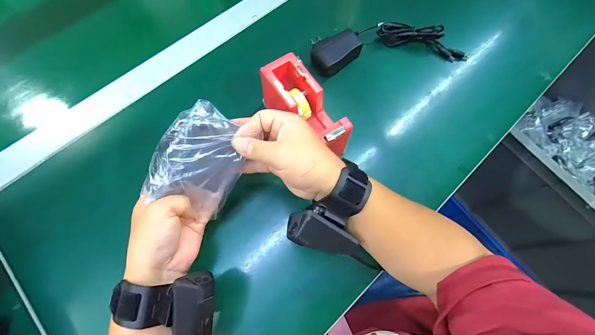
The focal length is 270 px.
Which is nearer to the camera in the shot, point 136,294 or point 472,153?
point 136,294

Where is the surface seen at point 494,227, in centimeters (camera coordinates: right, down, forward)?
(49.5, 15.1, 68.7)

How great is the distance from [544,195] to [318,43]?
0.502 meters

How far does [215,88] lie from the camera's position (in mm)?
402

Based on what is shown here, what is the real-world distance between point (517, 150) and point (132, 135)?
0.647 m

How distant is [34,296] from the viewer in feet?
1.025

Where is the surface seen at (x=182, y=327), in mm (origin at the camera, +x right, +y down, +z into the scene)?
(-97, 135, 230)

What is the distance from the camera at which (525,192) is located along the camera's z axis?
548mm

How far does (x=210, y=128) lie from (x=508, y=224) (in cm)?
71.3

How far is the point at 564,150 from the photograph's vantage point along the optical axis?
2.093 feet

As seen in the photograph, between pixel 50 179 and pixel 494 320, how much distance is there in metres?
0.504

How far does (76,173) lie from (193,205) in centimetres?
20.0

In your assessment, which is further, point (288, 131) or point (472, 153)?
point (472, 153)

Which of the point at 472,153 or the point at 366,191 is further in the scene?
the point at 472,153

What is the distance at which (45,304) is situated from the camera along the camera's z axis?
0.311m

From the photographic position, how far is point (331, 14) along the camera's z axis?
1.776ft

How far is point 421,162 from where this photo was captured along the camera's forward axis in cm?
38.4

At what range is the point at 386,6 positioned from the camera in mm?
580

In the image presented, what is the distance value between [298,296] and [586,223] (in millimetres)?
516

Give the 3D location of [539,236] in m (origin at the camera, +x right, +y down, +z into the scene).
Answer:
(0.516, 0.147, 0.582)

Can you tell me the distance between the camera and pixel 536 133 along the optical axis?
0.636 m

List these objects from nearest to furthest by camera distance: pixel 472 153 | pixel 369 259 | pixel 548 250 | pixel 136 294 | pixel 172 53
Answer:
1. pixel 136 294
2. pixel 369 259
3. pixel 472 153
4. pixel 172 53
5. pixel 548 250

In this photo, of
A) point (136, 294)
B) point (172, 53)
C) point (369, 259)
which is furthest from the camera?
point (172, 53)
